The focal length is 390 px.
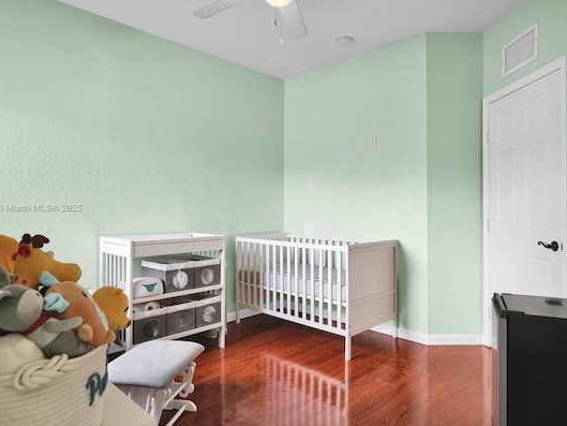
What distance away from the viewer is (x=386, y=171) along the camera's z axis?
3271mm

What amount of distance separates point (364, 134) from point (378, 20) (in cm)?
95

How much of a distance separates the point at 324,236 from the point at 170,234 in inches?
55.0

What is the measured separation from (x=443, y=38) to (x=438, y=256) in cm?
171

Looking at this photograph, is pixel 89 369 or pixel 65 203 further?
pixel 65 203

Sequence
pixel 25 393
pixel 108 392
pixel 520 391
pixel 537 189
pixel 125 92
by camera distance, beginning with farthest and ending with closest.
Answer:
pixel 125 92 > pixel 537 189 > pixel 520 391 > pixel 108 392 > pixel 25 393

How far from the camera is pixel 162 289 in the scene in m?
2.66

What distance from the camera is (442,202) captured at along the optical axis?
3.00m

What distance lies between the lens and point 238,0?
210cm

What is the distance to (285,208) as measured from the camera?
4.10 metres

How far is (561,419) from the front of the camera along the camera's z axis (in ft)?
4.86

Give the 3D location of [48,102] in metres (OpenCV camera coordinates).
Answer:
(-1.53, -0.72, 2.52)

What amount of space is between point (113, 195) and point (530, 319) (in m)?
2.63

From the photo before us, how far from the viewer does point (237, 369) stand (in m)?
2.58

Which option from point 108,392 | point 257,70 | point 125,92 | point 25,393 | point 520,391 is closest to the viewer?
point 25,393

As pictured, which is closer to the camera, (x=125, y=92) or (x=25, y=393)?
(x=25, y=393)

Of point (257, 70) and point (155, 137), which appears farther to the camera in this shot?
point (257, 70)

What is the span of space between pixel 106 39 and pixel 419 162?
2519 millimetres

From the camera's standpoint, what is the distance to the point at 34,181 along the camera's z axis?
8.07 ft

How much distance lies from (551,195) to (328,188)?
6.00 ft

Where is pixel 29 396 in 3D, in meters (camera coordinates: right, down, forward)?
(-0.38, 0.28, 0.59)

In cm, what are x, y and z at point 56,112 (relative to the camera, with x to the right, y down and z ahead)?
(-150, -67, 255)

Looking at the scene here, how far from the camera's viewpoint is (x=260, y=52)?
336 cm
